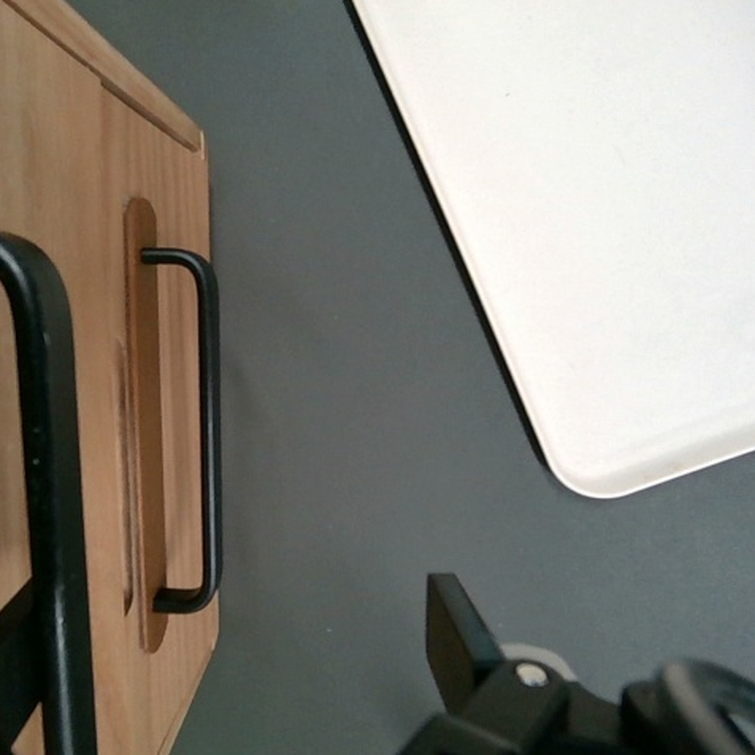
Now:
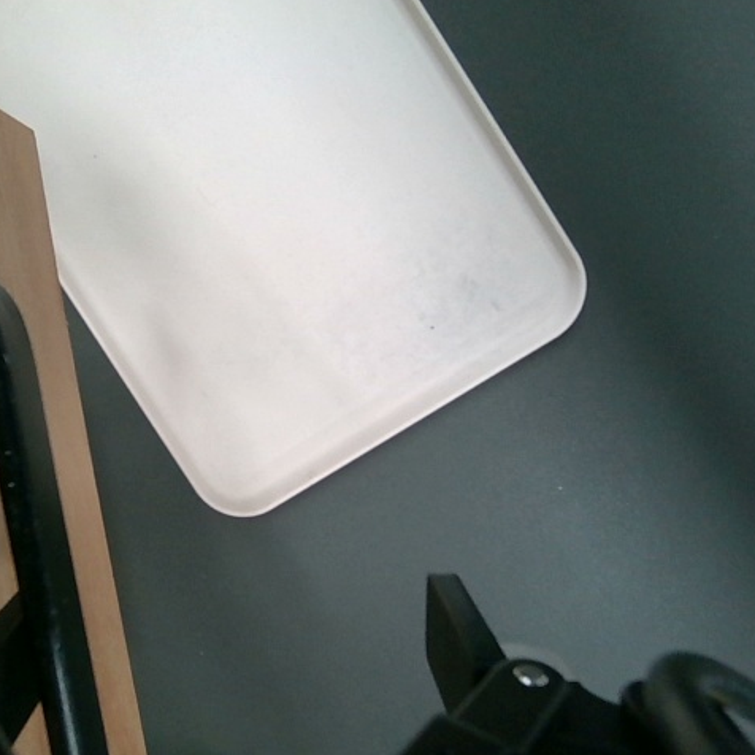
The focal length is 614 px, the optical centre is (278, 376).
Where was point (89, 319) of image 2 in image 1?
[464, 269]
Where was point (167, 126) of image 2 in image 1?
[597, 72]
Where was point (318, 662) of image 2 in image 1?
[627, 655]
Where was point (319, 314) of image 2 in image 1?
[721, 300]
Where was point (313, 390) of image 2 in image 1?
[694, 379]
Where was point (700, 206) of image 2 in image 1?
out of view
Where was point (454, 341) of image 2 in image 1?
out of view
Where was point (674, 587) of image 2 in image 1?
out of view
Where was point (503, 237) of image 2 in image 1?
out of view
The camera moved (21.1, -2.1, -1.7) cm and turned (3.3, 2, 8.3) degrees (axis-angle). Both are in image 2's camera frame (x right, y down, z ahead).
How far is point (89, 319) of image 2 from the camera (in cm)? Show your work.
Match in image 1: (464, 269)
Lens distortion: small
Without the rotation = (464, 269) rotated by (-3.3, -2, -8.3) degrees = (425, 282)
Shift in x = 425 − 89 = 336 px
Pixels from centre = 425 − 278 = 147 px
Depth = (focal length × move right − pixels from centre × move ahead) / shift = (614 × 21.1 − 147 × (-1.7)) / 336 = (12955.4 − (-249.9)) / 336 = 13205.3 / 336 = 39.3 cm
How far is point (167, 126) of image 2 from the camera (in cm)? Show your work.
Match in image 1: (597, 72)
Lens distortion: small
Without the rotation = (597, 72) rotated by (-3.3, -2, -8.3) degrees = (520, 80)
Shift in x = 520 − 167 = 353 px
Pixels from centre = 520 − 278 = 242 px
Depth = (focal length × move right − pixels from centre × move ahead) / shift = (614 × 21.1 − 242 × (-1.7)) / 353 = (12955.4 − (-411.4)) / 353 = 13366.8 / 353 = 37.9 cm
